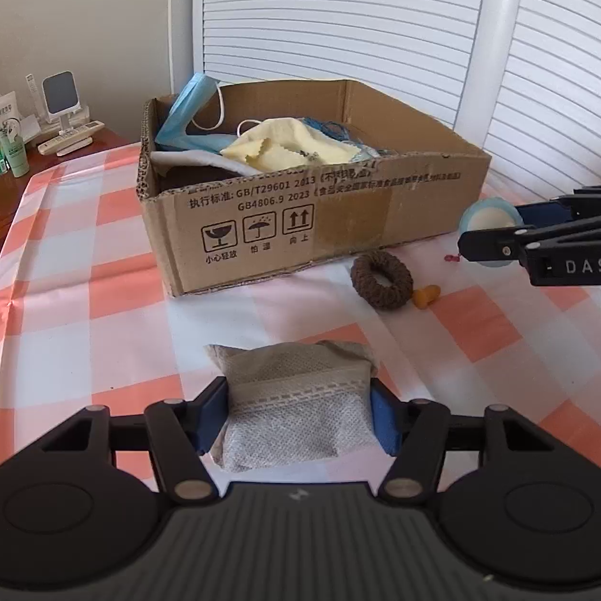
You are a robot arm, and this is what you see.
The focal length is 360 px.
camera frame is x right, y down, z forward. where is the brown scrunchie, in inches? (2.0, 0.0, 8.5)
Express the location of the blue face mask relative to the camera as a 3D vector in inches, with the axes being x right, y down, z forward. (-4.8, -6.1, 12.1)
